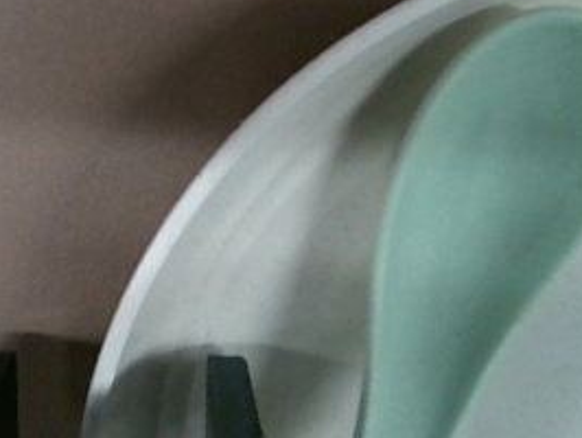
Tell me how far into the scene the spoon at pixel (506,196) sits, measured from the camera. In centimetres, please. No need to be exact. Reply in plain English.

The camera is separated from the spoon at pixel (506,196) by 15 centimetres.

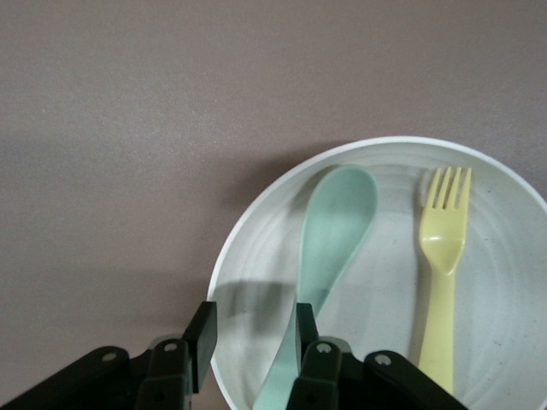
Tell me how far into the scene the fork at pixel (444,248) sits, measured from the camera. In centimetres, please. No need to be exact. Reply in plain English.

The camera is separated from the fork at pixel (444,248) by 19 centimetres.

